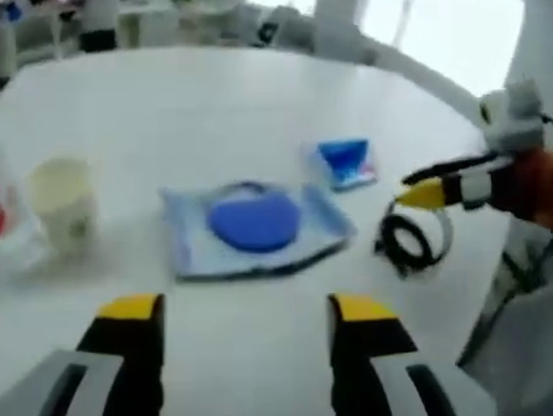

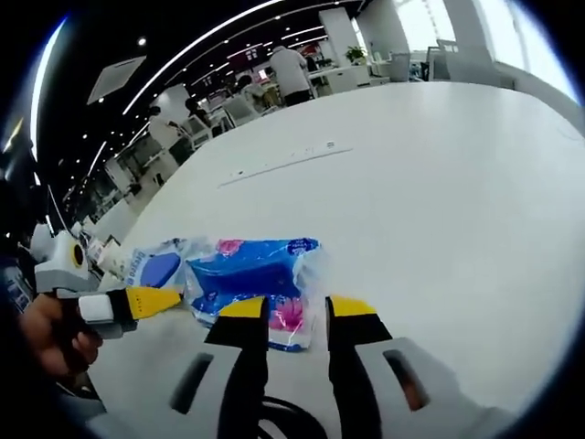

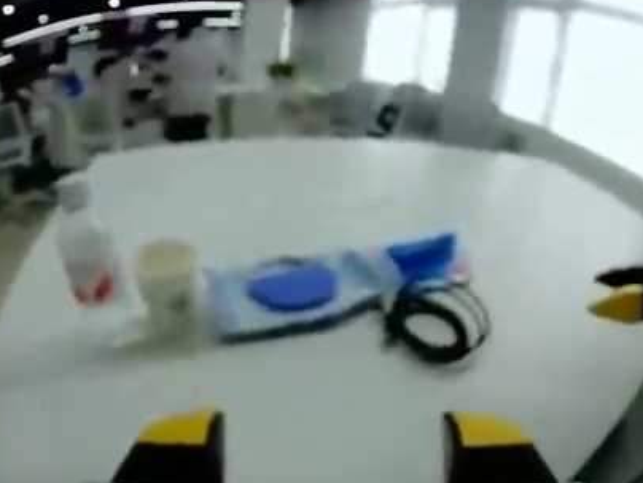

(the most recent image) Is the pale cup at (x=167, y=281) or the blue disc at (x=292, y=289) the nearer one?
the pale cup
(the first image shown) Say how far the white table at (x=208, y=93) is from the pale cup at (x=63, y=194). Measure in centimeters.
46.0 centimetres
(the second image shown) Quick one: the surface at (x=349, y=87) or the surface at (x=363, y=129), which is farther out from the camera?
the surface at (x=349, y=87)
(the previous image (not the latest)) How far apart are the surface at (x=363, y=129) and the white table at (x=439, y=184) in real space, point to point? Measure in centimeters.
22.7 centimetres
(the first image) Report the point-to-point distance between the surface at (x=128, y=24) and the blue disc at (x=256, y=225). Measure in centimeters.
330.0 centimetres
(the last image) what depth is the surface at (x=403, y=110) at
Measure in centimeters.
232.7 centimetres
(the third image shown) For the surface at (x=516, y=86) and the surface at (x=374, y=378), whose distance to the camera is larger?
the surface at (x=516, y=86)
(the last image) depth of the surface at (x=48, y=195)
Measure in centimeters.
223.3 centimetres
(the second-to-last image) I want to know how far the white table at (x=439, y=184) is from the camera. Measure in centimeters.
18.6 centimetres
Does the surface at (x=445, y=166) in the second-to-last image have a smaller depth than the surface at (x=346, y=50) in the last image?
yes
